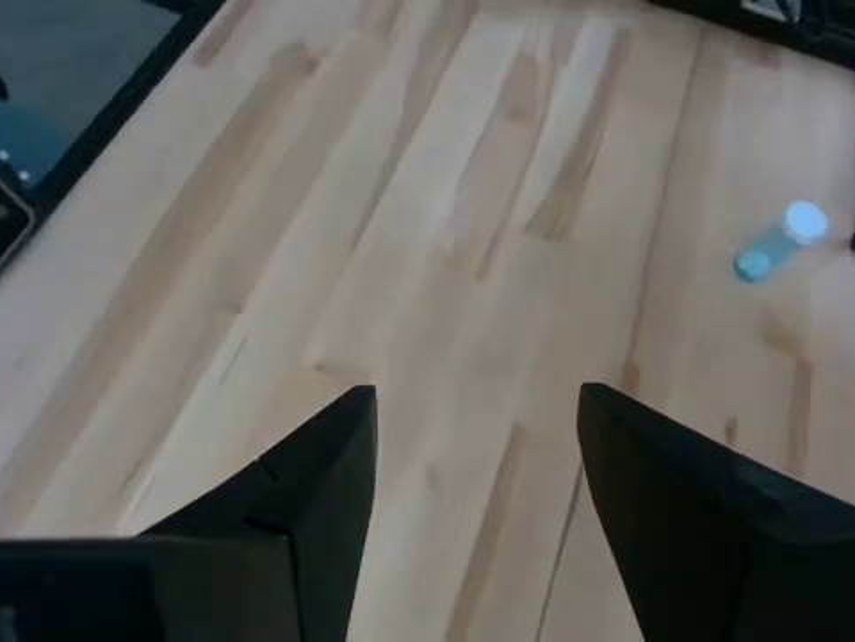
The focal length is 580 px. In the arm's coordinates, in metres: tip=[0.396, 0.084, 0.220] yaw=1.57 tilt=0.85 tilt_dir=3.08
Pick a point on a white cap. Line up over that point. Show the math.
White cap: pixel (806, 222)
Spot straight below the gripper: (427, 552)
Error right in the image ≈ 0.224 m
Error up in the image ≈ 0.180 m
Image right, in the arm's axes = (cos(yaw), sin(yaw)) = (cos(1.57), sin(1.57)) = (0.001, 1.000)
Image up, in the arm's axes = (-sin(yaw), cos(yaw)) = (-1.000, 0.001)
Move = error right × image right + error up × image up = 0.224 × (0.001, 1.000) + 0.180 × (-1.000, 0.001) = (-0.180, 0.224) m
New position = tip + move = (0.396, 0.084) + (-0.180, 0.224) = (0.216, 0.308) m
Length of the move = √((-0.180)² + 0.224²) = 0.287 m
Lined up to begin with (within 0.02 m)? 0.287 ≥ 0.02, so no
